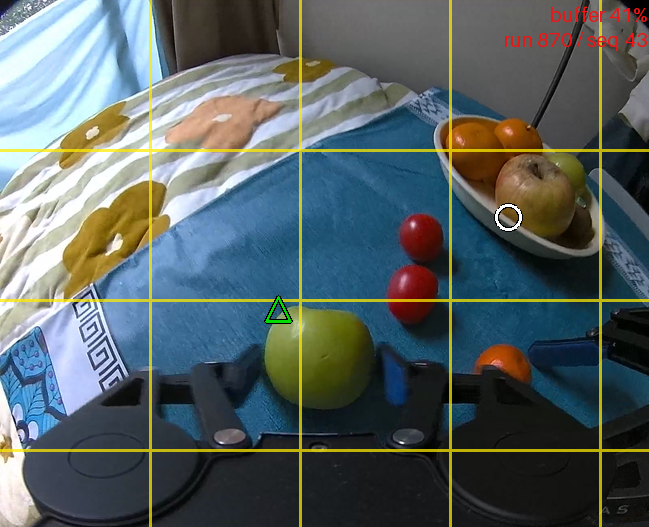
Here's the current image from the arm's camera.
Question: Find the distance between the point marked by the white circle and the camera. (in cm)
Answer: 19.4 cm

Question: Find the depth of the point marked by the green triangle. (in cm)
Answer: 18.7 cm

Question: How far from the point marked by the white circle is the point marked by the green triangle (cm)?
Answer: 18.2 cm

